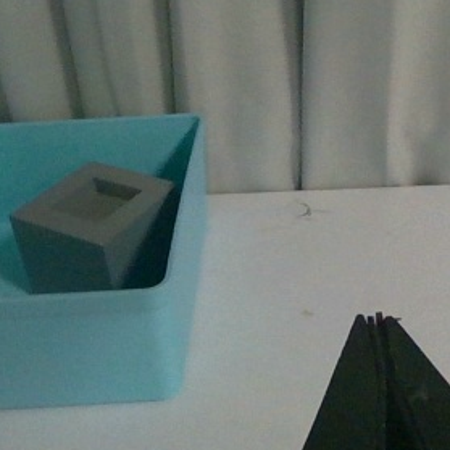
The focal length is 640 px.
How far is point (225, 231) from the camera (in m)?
0.591
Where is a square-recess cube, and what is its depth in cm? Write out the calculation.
Location: (83, 233)
Endpoints: (15, 231), (154, 223)
Apparent size = √((154 - 15)² + (231 - 223)²) = 139 px
Real size ≈ 10.2 cm
Depth = focal length · real size / apparent size = 640 · 10.2 / 139 = 47.0 cm
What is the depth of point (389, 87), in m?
0.572
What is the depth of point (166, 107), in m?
0.595
